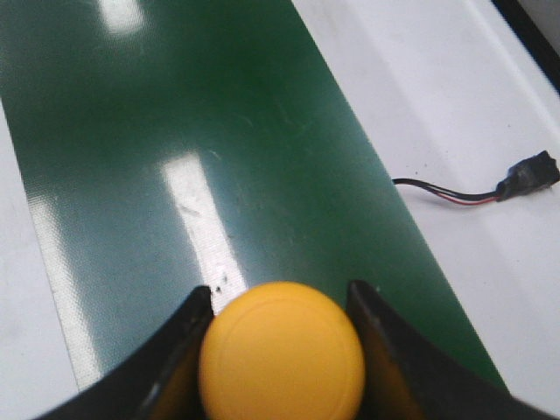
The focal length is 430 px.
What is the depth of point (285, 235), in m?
0.183
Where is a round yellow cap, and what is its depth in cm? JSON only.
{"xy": [283, 356], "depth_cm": 9.2}
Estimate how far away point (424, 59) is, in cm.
30.4
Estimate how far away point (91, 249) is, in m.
0.175
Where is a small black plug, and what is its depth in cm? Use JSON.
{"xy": [535, 172], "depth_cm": 26.6}
